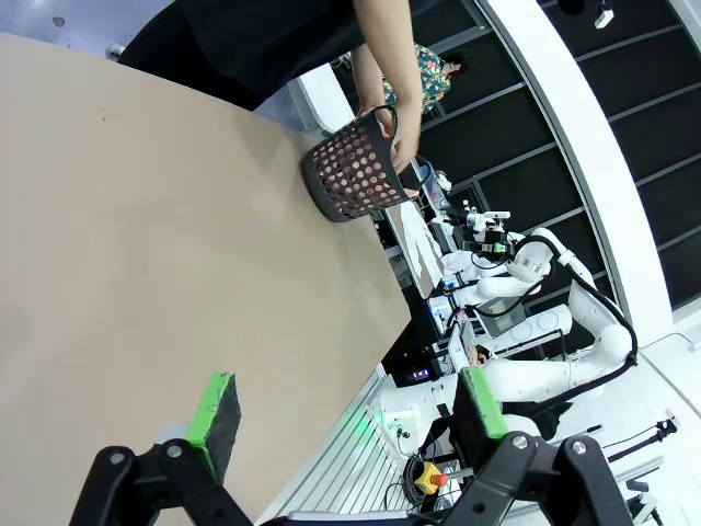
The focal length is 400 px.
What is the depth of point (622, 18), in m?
3.378
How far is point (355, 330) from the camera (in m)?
0.807
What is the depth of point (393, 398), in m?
1.095
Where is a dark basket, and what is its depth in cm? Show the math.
Position in the image: (352, 180)
Opposite edges: (343, 127), (371, 211)
Size in the image = sqrt((371 - 343)^2 + (211 - 127)^2) = 89 px
Real size: about 20.1 cm
Depth = focal length * real size / size in the image = 400 * 20.1 / 89 = 90.3 cm
